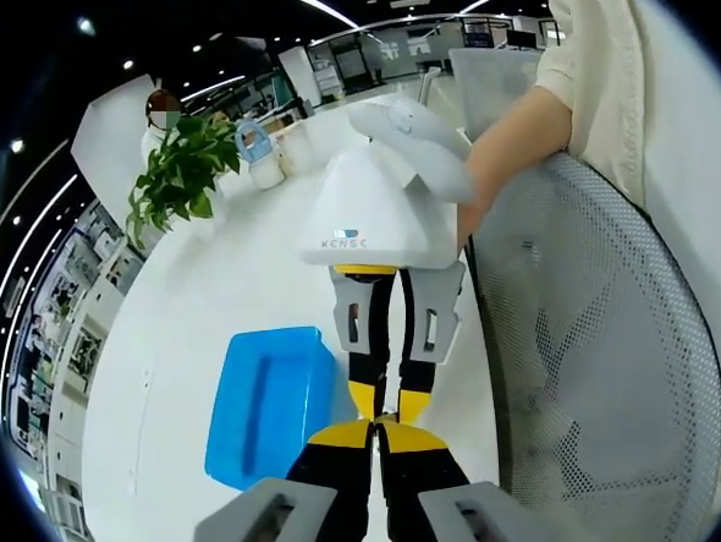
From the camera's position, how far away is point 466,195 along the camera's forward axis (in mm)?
82

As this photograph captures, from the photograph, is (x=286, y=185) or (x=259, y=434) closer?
(x=259, y=434)

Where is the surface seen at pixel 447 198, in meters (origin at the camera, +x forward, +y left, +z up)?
(0.083, -0.030, 0.025)

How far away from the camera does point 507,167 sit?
165mm

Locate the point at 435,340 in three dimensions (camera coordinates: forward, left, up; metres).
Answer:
(0.147, -0.045, -0.042)

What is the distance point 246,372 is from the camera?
0.872 feet

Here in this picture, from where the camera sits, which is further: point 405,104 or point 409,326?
point 409,326

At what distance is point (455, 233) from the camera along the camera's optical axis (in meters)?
0.11

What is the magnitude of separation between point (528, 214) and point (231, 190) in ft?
3.14

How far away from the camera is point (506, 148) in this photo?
0.526 feet

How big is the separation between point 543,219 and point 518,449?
0.727 feet

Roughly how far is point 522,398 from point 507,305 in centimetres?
10.1

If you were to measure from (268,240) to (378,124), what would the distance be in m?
0.45

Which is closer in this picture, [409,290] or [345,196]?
[345,196]

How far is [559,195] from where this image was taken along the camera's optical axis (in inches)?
7.01

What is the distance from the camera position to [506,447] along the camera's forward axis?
170 mm

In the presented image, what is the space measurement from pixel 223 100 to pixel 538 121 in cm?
544.9

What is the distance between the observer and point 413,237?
0.298 feet

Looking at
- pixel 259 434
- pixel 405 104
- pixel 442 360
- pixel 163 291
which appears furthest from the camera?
pixel 163 291

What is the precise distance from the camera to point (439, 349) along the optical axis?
0.482 feet

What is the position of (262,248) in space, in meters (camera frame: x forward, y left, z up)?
(0.478, 0.192, 0.045)

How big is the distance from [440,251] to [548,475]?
214 mm

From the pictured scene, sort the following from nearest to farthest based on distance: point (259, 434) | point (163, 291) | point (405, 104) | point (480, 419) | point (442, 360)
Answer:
point (405, 104) < point (442, 360) < point (480, 419) < point (259, 434) < point (163, 291)
